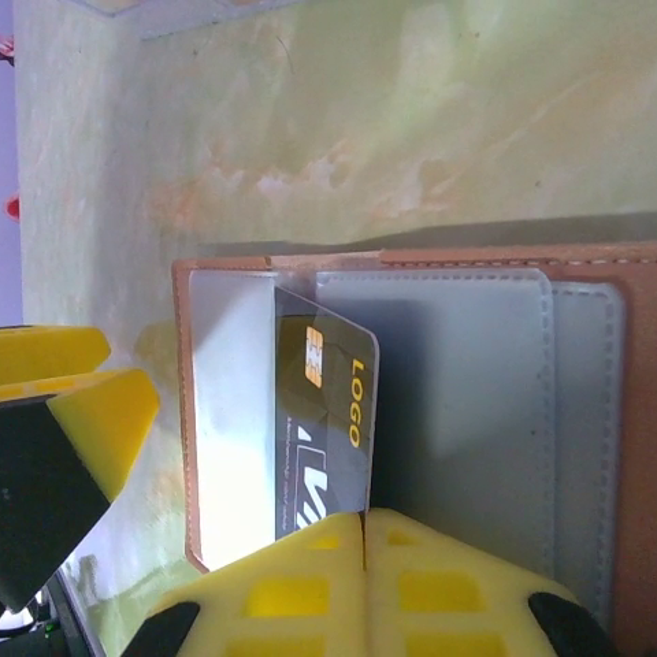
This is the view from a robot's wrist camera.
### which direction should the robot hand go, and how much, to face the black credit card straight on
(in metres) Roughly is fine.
0.01 m left / 0.02 m up

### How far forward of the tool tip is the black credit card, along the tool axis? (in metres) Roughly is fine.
0.03 m

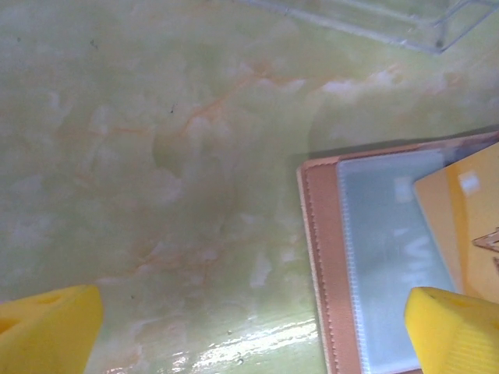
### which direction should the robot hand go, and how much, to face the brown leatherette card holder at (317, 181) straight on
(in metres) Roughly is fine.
0.03 m right / 0.01 m up

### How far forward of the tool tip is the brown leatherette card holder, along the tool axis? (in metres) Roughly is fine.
0.05 m

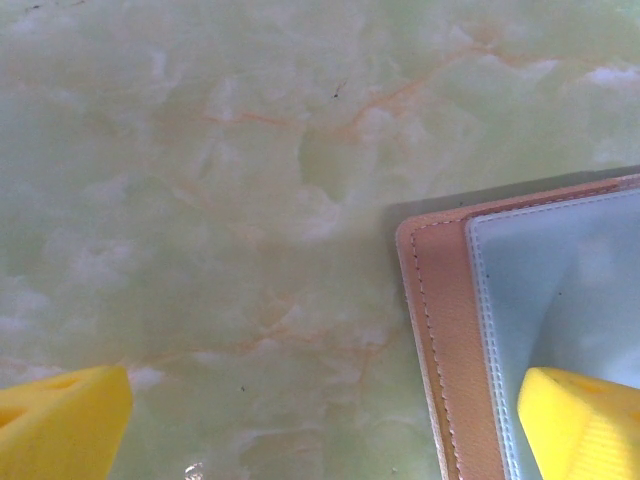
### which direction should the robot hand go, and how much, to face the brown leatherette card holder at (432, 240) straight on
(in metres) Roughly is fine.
0.03 m right / 0.02 m up

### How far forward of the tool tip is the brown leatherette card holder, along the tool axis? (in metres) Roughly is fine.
0.02 m

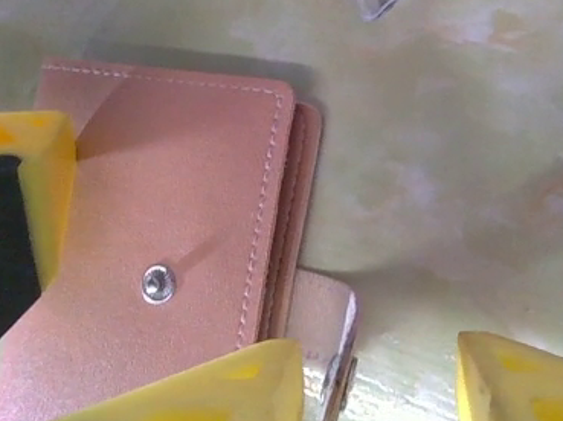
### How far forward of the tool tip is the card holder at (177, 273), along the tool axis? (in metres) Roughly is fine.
0.05 m

